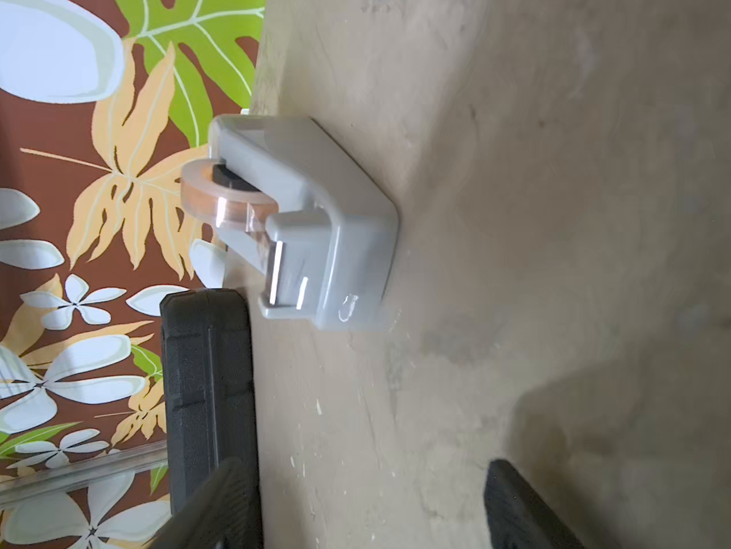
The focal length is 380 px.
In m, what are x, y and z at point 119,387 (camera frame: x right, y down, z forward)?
(-0.401, 0.171, 0.626)

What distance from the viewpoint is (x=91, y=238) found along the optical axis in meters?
0.401

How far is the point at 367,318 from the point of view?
158 millimetres

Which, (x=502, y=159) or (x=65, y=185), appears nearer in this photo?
(x=502, y=159)

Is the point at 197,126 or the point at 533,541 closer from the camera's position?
the point at 533,541

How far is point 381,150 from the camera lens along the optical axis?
148mm

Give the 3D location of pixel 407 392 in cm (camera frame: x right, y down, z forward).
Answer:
(1.6, 4.1, 14.5)

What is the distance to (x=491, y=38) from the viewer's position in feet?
0.329

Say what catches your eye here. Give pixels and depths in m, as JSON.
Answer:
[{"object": "grey tape dispenser", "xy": [310, 218], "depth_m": 0.132}]

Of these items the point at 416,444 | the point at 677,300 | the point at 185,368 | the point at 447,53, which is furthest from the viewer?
the point at 185,368

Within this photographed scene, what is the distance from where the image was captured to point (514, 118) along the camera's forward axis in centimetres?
9.6

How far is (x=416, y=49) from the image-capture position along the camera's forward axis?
12.6 centimetres

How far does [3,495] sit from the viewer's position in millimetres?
698

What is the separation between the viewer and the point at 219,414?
0.324m

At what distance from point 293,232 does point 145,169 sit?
0.314m

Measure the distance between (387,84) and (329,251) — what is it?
2.47 inches

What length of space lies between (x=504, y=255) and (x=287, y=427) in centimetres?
21.9
